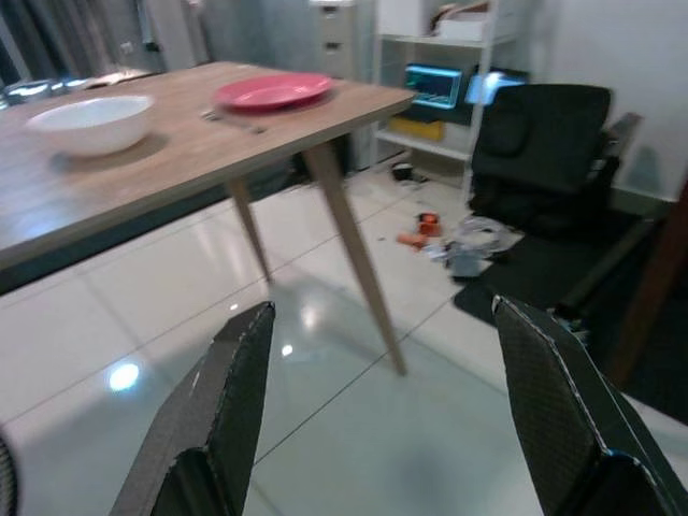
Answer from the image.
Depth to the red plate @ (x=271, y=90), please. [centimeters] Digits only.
81.5
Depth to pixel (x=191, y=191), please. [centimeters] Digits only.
52.2
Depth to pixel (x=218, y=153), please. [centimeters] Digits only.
57.5
